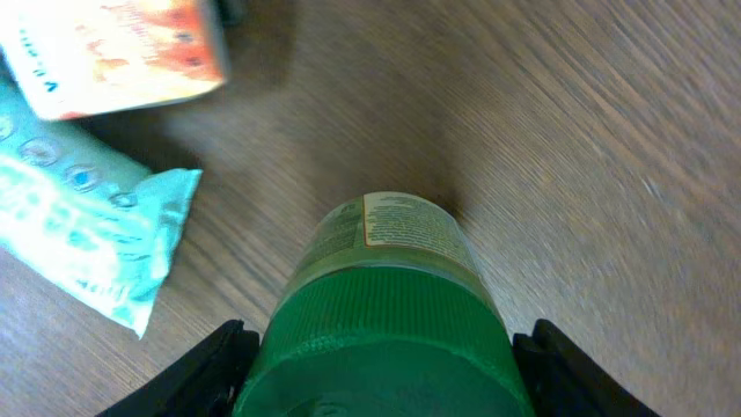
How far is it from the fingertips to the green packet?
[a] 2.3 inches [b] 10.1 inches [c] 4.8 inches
c
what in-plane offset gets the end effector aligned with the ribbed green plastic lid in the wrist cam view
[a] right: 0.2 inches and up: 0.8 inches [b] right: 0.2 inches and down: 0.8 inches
a
